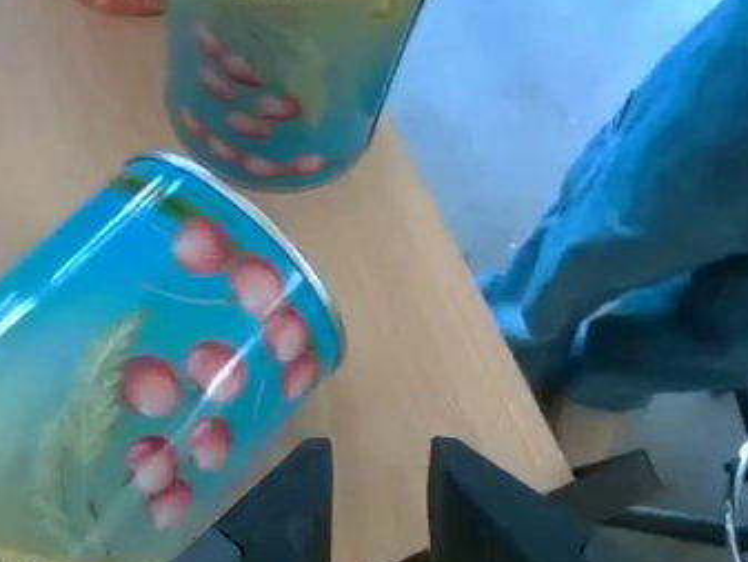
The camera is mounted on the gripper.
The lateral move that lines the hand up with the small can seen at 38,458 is 54 mm to the left.
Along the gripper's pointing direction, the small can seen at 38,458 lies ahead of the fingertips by 7 mm.
